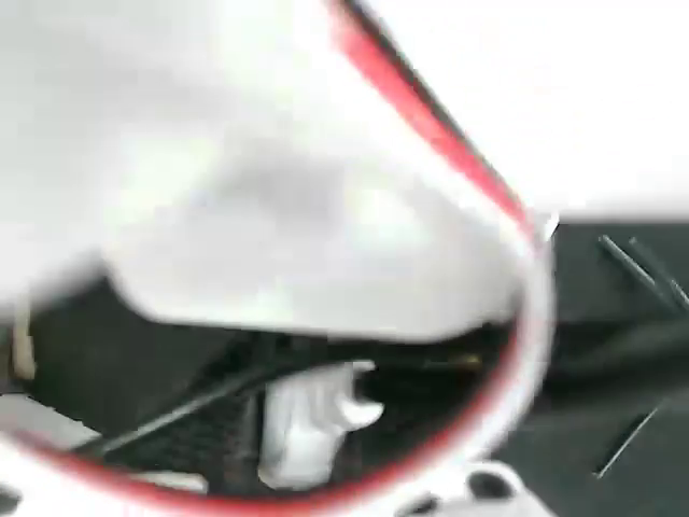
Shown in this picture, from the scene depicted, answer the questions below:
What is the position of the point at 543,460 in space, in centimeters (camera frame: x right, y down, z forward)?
(12.5, 12.8, 30.0)

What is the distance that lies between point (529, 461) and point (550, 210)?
156 millimetres

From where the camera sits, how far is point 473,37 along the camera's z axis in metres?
0.22

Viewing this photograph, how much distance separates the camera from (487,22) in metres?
0.22

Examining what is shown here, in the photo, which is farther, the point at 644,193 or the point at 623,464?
the point at 623,464

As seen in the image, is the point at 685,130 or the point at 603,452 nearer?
the point at 685,130

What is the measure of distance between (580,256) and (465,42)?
0.13 meters

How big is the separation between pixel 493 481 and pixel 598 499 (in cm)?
30.5

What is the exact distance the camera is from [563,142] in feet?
0.80

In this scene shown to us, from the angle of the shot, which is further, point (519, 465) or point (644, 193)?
point (519, 465)

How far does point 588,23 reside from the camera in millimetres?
227

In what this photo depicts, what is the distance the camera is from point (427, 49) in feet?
0.72

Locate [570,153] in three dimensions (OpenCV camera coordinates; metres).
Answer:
(0.115, -0.049, 0.244)

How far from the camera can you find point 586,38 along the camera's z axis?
0.750 ft

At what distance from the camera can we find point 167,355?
9.74 inches

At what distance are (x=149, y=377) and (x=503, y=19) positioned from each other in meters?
0.24

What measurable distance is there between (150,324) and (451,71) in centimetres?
18.8

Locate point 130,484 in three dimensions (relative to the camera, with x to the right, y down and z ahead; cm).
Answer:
(-3.1, 3.5, 7.4)

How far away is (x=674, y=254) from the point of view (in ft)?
0.89

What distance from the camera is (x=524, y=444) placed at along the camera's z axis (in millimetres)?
295

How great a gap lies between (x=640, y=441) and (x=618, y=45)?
0.24 meters
